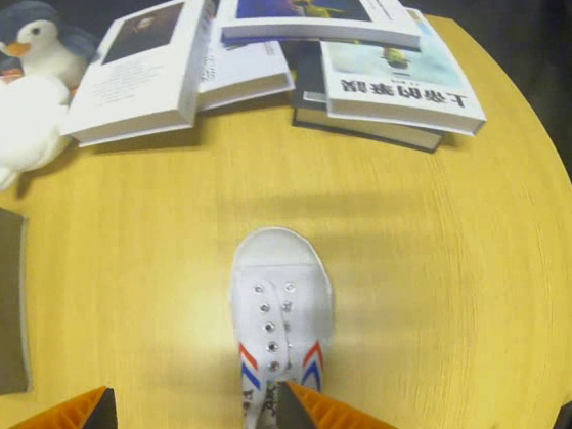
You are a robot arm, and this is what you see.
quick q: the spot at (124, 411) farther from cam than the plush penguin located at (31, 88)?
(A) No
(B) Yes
A
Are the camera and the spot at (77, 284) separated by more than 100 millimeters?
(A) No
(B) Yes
B
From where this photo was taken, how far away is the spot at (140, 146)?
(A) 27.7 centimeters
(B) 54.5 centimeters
A
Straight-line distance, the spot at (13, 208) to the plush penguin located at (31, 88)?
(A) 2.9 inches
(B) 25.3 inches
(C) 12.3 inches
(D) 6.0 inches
D
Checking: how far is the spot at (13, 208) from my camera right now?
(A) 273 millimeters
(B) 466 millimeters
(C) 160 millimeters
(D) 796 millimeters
A
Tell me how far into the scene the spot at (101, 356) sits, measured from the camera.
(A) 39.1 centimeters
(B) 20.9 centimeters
B
